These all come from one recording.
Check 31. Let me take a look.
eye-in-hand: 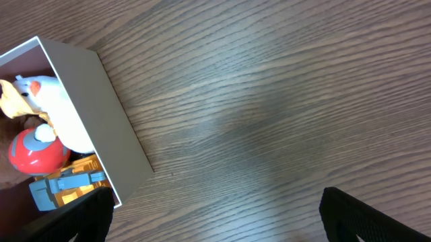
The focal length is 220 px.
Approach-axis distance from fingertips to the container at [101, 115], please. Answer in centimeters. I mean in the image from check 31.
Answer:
16.0
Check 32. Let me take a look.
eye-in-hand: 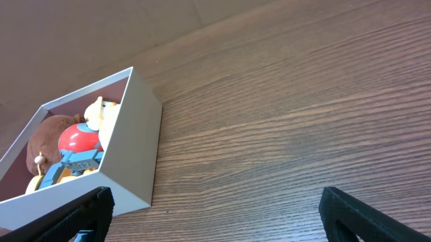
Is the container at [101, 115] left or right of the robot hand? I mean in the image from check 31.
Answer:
left
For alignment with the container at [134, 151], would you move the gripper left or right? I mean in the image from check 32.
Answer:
left
